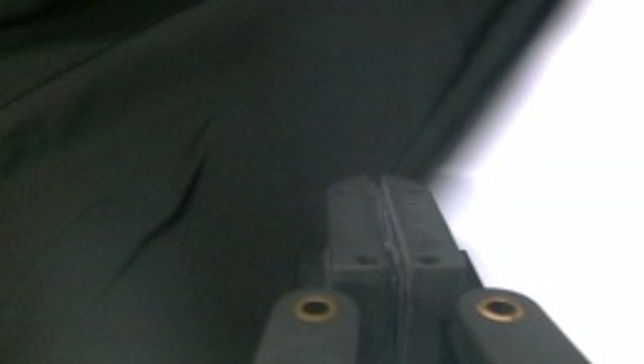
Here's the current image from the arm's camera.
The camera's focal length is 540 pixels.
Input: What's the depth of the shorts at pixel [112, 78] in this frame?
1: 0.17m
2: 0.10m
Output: 1
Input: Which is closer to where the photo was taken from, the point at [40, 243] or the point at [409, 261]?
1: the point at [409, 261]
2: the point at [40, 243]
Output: 1
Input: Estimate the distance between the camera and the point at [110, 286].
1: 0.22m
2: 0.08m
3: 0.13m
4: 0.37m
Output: 3
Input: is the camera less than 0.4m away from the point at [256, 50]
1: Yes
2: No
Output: 1
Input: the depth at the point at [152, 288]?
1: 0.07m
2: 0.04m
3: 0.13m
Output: 3
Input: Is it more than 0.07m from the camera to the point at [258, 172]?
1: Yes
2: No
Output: 1
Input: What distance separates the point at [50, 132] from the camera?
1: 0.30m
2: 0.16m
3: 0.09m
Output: 2
